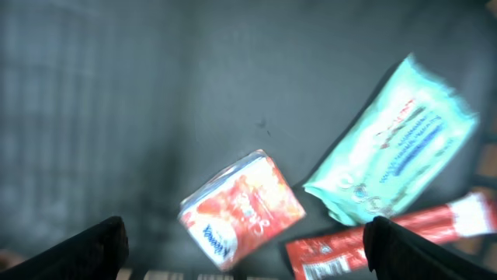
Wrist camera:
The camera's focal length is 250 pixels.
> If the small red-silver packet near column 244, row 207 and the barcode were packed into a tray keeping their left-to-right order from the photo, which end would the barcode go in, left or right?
right
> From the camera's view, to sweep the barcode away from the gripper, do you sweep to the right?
yes
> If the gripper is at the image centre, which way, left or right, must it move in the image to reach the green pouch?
right
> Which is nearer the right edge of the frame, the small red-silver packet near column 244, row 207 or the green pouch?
the green pouch
